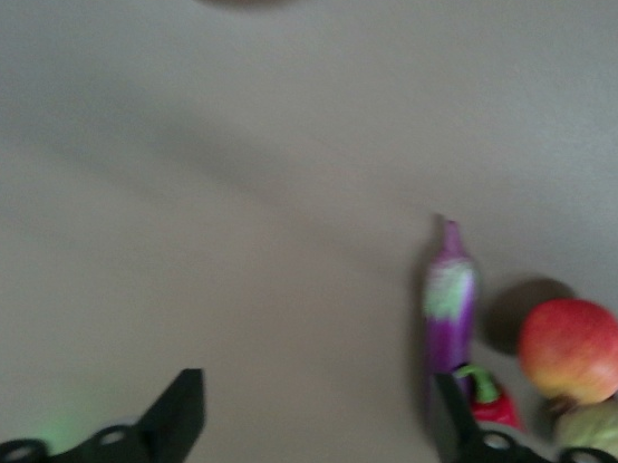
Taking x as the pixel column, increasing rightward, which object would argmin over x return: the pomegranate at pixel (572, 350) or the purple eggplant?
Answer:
The purple eggplant
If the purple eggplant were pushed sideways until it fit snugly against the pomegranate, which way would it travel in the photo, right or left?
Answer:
Right
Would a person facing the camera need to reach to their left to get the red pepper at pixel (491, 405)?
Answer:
Yes
